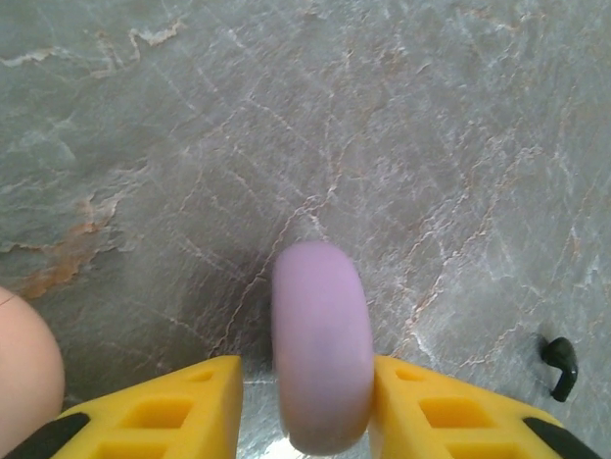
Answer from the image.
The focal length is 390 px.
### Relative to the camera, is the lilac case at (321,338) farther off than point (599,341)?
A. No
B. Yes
A

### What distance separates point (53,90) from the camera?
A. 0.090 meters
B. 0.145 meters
A

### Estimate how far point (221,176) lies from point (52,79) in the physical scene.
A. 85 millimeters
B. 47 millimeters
B

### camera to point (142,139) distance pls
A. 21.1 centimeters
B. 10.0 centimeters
B

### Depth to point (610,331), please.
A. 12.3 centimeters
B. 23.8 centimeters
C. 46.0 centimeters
B

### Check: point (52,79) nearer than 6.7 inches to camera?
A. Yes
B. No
A

